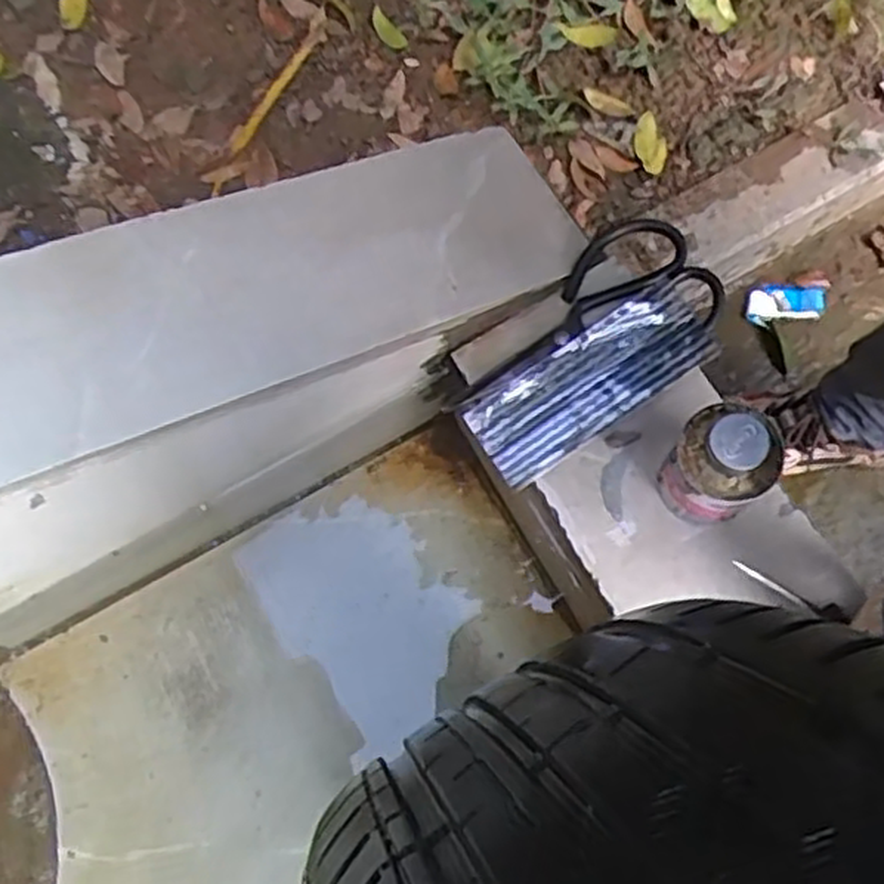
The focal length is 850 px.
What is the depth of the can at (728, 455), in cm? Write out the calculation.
Edges: (659, 469), (782, 469)
Real size ≈ 8.1 cm
Size in the image = 782 - 659 = 123 px
Depth = focal length · real size / size in the image = 850 · 8.1 / 123 = 56.0 cm
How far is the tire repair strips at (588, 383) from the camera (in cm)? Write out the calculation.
Edges: (483, 450), (694, 305)
Real size ≈ 19.2 cm
Size in the image = √((694 - 483)² + (450 - 305)²) = 256 px
Depth = focal length · real size / size in the image = 850 · 19.2 / 256 = 63.8 cm
